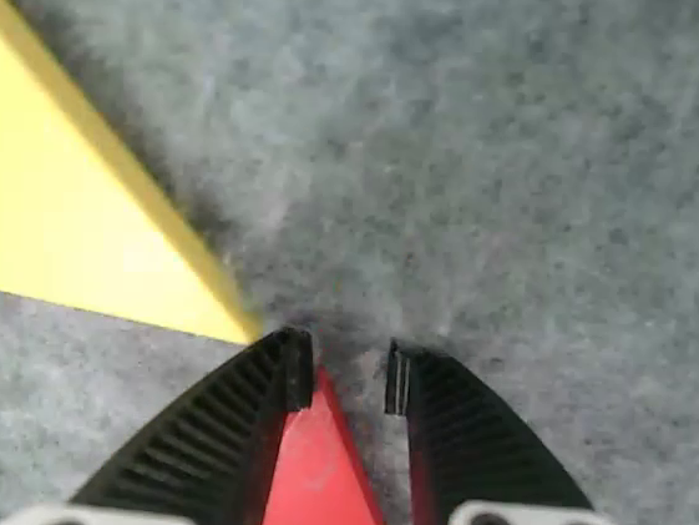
Operator: So how far away from us is the yellow triangle at [44, 203] in this picture?
Robot: 10.5 cm
Operator: Estimate how far from the lens point [437, 104] is.
Robot: 9.6 cm
Operator: Range to point [361, 457]?
Robot: 13.7 cm
Operator: What's the distance to point [292, 187] from the camera position?
Robot: 10.4 cm
